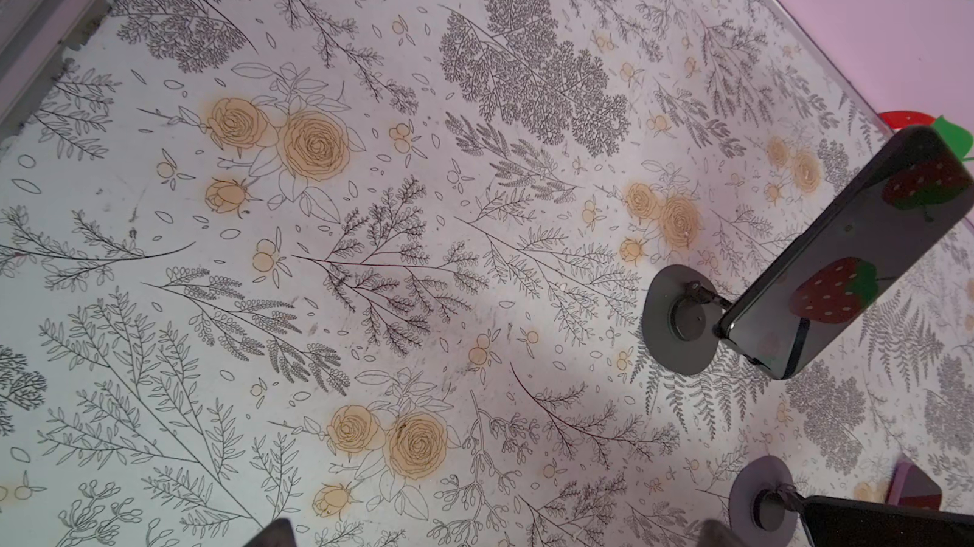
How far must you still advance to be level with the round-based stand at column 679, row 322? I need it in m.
0.215 meters.
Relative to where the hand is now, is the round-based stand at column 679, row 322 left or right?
Right.
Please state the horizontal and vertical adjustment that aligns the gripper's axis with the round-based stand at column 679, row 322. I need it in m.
0.139 meters right; 0.068 meters down.
